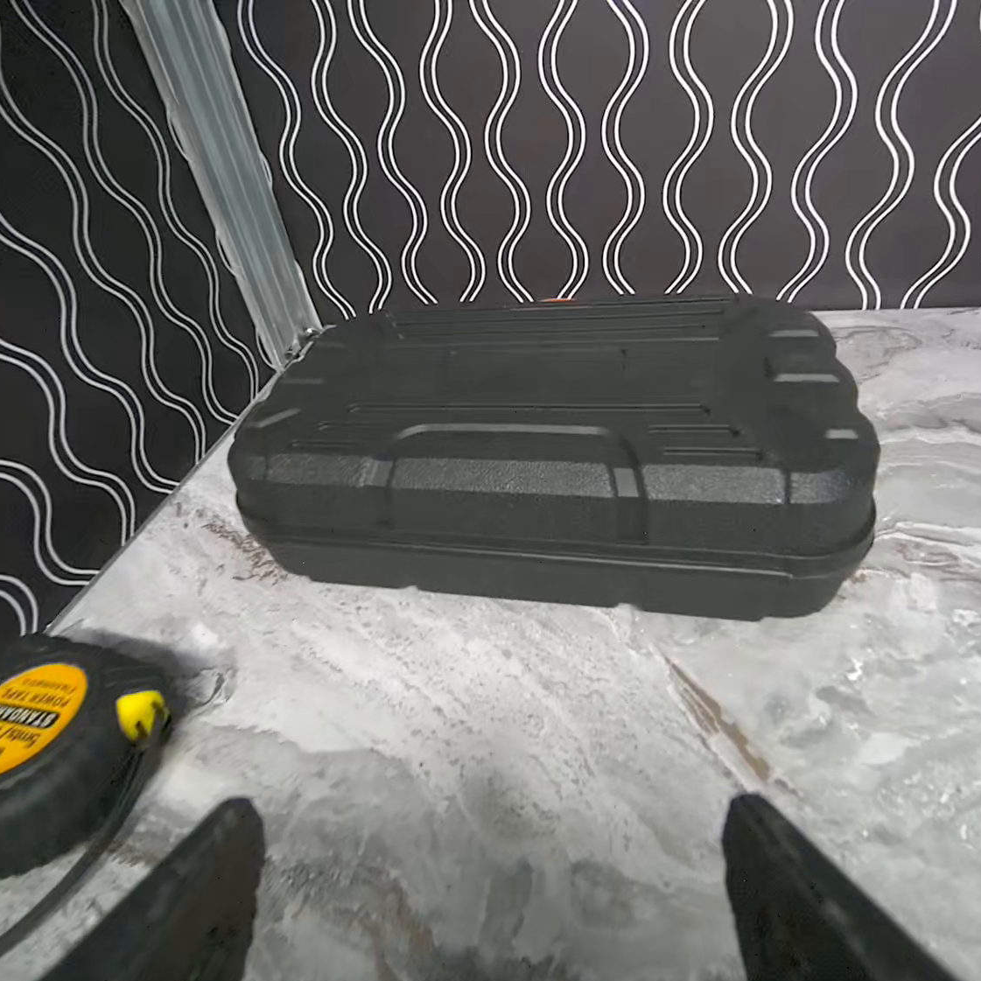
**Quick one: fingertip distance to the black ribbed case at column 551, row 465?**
around 0.123 m

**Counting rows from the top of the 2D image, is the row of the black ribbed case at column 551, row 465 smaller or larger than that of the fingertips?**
smaller

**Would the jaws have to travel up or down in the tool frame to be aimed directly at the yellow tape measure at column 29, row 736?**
down

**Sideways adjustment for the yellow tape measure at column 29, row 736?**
0.149 m to the left

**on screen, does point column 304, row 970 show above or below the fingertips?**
below

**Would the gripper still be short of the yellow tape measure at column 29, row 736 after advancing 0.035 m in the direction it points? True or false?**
true

